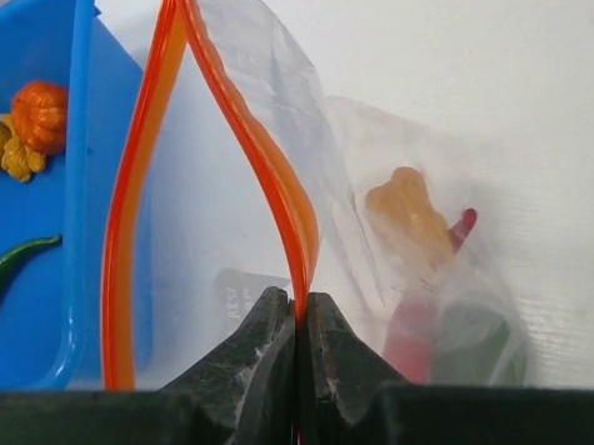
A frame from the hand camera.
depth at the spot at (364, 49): 491 millimeters
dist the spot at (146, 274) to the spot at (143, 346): 69 millimeters
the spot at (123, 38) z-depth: 644 millimeters
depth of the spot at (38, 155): 613 millimeters
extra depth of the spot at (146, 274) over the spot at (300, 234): 373 millimeters
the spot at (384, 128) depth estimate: 450 millimeters
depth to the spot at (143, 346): 471 millimeters
